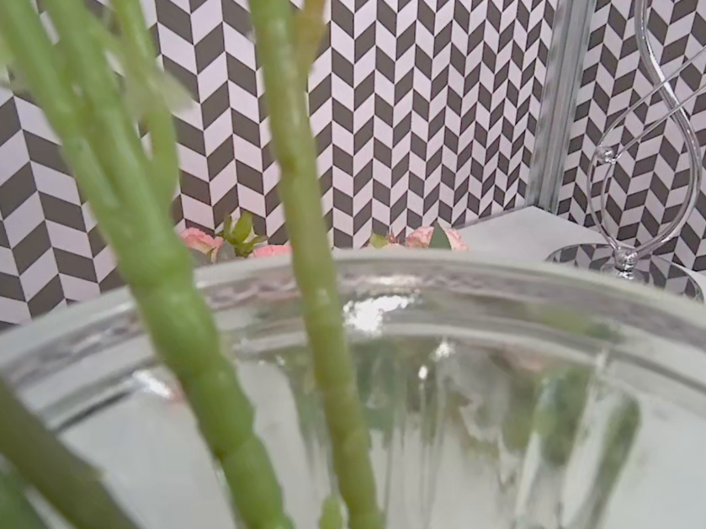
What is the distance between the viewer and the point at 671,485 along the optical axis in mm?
95

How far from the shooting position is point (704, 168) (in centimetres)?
65.8

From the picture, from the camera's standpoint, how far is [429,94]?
610 mm

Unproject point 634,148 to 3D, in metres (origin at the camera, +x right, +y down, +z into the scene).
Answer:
(0.352, -0.136, 0.711)

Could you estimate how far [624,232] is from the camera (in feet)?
2.448

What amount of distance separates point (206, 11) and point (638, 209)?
571mm

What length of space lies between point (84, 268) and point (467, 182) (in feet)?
1.479

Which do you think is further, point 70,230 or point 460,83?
point 460,83

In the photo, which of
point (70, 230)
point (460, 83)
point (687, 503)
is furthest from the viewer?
point (460, 83)

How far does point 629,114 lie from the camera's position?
705 millimetres

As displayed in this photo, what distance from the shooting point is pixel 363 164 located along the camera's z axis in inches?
23.01

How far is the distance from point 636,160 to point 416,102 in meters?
0.310

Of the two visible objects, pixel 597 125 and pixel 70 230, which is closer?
pixel 70 230

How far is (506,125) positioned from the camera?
2.372ft

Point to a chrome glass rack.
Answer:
(664, 9)

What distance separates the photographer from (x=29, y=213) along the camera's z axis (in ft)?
1.352

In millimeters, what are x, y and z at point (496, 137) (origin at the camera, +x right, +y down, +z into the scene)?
(181, -149, 713)

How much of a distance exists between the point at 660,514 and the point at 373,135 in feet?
1.673
